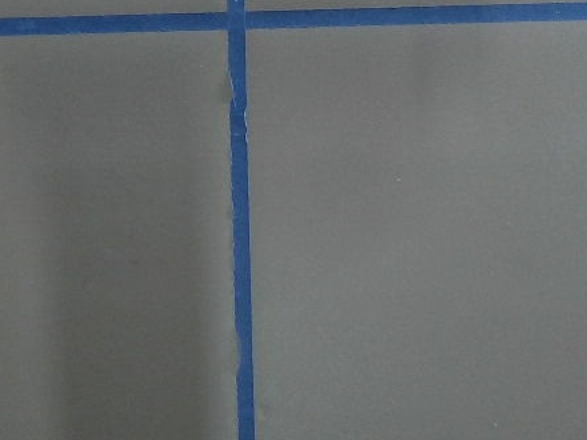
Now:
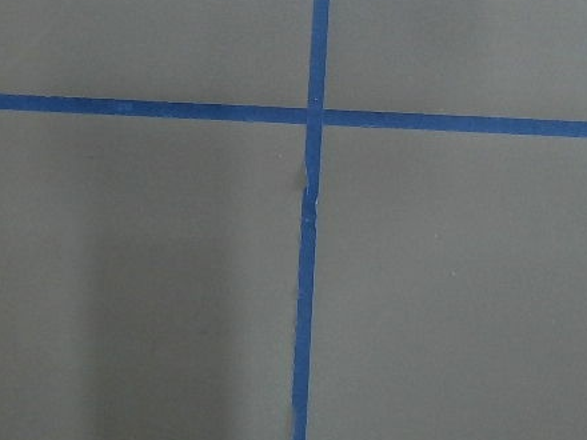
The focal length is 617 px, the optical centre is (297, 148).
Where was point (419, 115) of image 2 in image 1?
[350, 10]
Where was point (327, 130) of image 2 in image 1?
[251, 34]
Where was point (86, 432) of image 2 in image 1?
[20, 376]
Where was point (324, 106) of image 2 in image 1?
[246, 7]
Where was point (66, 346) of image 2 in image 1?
out of view
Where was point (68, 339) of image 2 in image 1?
out of view
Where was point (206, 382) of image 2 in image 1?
[142, 314]
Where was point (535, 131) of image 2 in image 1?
[479, 18]
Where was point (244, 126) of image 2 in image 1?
[160, 36]
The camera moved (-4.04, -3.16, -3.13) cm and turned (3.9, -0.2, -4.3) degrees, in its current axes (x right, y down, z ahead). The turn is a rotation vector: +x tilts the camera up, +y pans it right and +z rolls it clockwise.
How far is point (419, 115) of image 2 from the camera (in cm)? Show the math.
In image 1: (350, 10)
Lens distortion: small
Corrected for the turn = (350, 10) rotated by (-3.9, 0.2, 4.3) degrees = (360, 58)
Parallax in x = 360 - 419 = -59 px
Pixels from centre = 360 - 297 = 63 px
Depth = (focal length * move right - pixels from centre * move ahead) / parallax = (617 * (-4.04) - 63 * (-3.13)) / (-59) = (-2492.68 - (-197.19)) / (-59) = -2295.49 / (-59) = 38.9 cm
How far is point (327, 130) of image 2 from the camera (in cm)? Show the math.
In image 1: (251, 34)
Lens distortion: small
Corrected for the turn = (251, 34) rotated by (-3.9, 0.2, 4.3) degrees = (261, 74)
Parallax in x = 261 - 327 = -66 px
Pixels from centre = 261 - 297 = -36 px
Depth = (focal length * move right - pixels from centre * move ahead) / parallax = (617 * (-4.04) - (-36) * (-3.13)) / (-66) = (-2492.68 - 112.68) / (-66) = -2605.36 / (-66) = 39.5 cm
